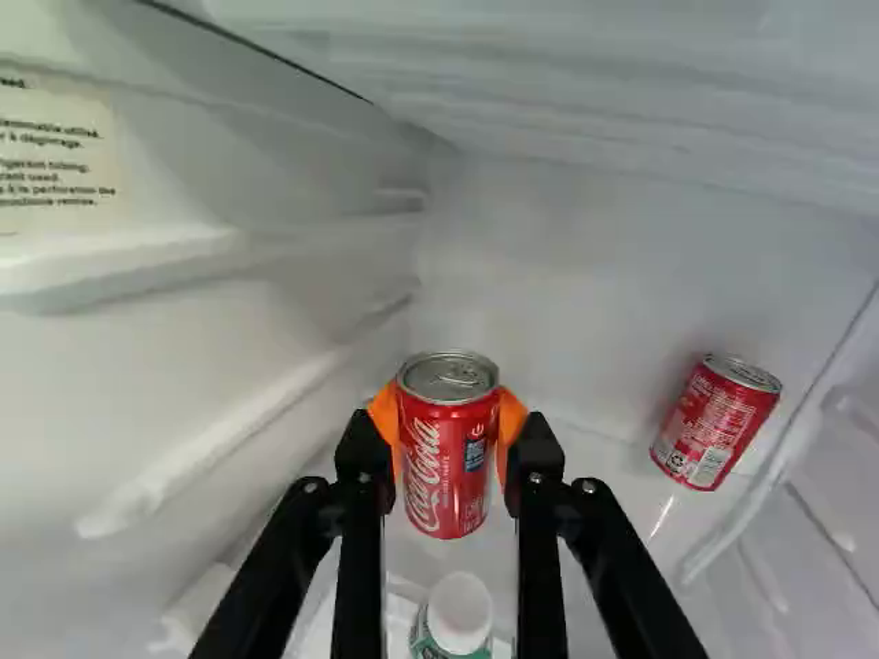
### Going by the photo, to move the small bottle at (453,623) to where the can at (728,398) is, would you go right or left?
Right

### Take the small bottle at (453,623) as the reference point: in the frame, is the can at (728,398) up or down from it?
Up

